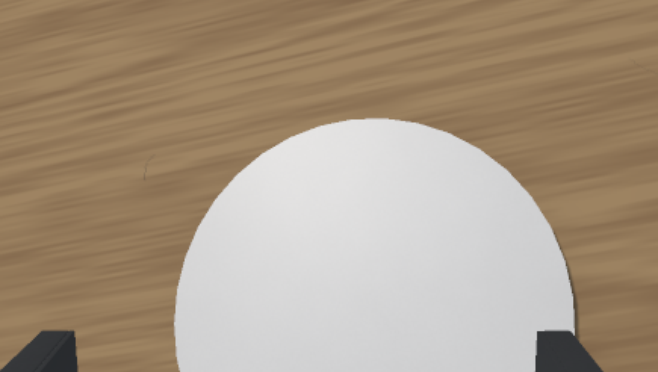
Query: Depth to the coaster at 369,322, please. Report lengths in mm. Roughly is fine.
Result: The distance from the camera to the coaster at 369,322 is 199 mm.
Query: What's the distance to point 645,32 from the camera position? Report lengths in mm. Roughly is fine.
Result: The image puts point 645,32 at a depth of 203 mm.
Query: ok so point 386,236 and point 43,194, which one is further away from the camera in this shot
Result: Depth comparison of point 386,236 and point 43,194: the farther is point 43,194.
